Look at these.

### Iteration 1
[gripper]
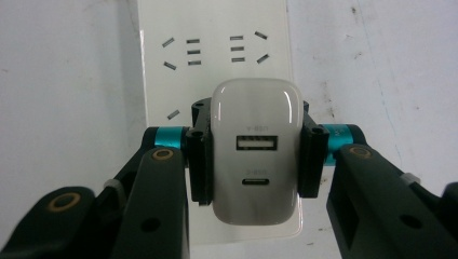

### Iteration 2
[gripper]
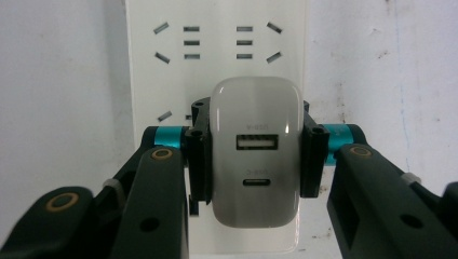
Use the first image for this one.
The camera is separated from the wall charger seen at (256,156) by 9.3 centimetres.
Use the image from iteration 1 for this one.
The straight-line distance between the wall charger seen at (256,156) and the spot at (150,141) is 4.1 centimetres.
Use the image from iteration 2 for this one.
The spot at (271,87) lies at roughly 8.3 centimetres from the camera.
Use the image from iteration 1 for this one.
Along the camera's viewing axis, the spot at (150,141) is 9.0 centimetres out.
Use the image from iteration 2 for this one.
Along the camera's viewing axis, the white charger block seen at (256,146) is 8.5 centimetres out.
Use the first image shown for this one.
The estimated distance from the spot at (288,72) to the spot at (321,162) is 6.4 centimetres.
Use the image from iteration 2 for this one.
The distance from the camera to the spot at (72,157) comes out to 14.9 centimetres.
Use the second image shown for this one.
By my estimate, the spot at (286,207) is 9.1 centimetres from the camera.
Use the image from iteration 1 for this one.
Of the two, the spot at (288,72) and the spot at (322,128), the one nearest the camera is the spot at (322,128).
